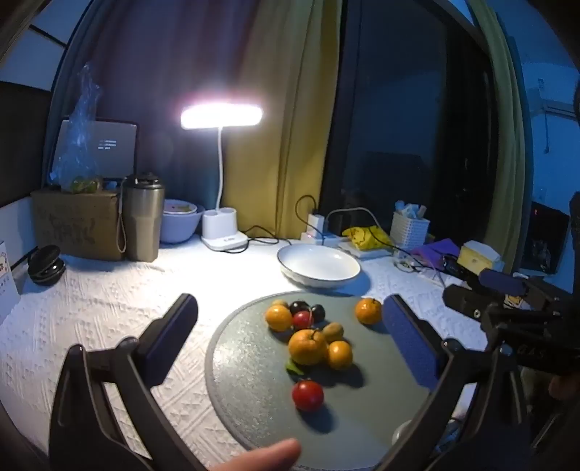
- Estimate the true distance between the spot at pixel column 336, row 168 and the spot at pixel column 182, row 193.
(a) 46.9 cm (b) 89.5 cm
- (a) 46.9 cm
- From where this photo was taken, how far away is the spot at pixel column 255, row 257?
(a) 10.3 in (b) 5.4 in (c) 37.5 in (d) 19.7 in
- (d) 19.7 in
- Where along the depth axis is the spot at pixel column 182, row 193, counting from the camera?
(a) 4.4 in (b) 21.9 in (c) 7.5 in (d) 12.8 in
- (b) 21.9 in
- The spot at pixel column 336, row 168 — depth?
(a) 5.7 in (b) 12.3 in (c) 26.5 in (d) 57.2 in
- (c) 26.5 in
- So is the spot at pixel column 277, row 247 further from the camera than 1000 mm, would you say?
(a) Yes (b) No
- (b) No
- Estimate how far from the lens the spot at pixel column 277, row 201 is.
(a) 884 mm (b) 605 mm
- (b) 605 mm
